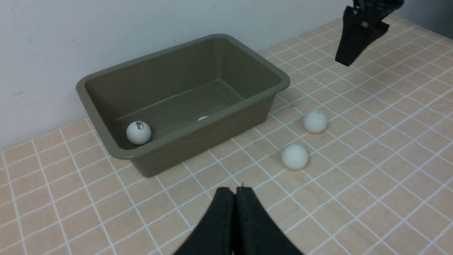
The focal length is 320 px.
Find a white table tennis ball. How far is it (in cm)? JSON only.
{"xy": [139, 130], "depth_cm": 52.6}
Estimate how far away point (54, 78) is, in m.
0.546
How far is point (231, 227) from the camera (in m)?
0.089
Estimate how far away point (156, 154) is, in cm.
45.7
